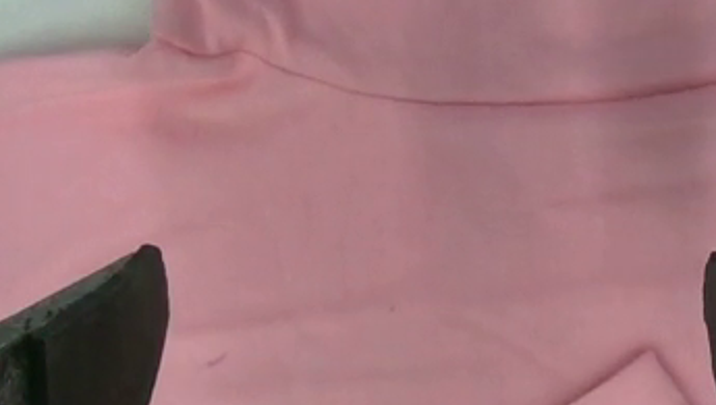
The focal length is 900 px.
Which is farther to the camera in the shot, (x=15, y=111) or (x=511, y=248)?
(x=15, y=111)

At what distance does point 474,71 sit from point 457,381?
0.089 meters

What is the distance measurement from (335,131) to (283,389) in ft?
0.265

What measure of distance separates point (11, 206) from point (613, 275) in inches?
7.55

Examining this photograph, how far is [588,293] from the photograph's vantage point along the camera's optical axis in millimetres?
243

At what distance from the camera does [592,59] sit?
233 mm

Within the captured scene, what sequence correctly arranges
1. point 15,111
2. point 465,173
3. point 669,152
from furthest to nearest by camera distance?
point 15,111 > point 465,173 > point 669,152

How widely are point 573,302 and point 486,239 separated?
0.097 ft

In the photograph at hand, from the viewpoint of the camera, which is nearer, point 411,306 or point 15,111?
point 411,306

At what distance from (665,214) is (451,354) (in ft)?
0.239

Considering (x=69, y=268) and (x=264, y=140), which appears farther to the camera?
(x=69, y=268)

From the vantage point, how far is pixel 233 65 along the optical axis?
268 mm

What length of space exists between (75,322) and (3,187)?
0.662ft

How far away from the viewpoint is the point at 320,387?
276mm

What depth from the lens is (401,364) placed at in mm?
266

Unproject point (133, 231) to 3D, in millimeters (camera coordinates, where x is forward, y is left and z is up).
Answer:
(289, 68, -9)

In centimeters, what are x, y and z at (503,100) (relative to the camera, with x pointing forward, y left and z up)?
(24.3, -4.0, 2.8)

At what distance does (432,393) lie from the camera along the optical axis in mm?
264

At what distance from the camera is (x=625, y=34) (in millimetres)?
229

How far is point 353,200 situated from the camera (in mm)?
262

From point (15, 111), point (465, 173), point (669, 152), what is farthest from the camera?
point (15, 111)

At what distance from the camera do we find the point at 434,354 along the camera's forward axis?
262mm

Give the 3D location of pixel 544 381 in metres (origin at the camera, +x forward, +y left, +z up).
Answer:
(0.252, -0.053, -0.050)
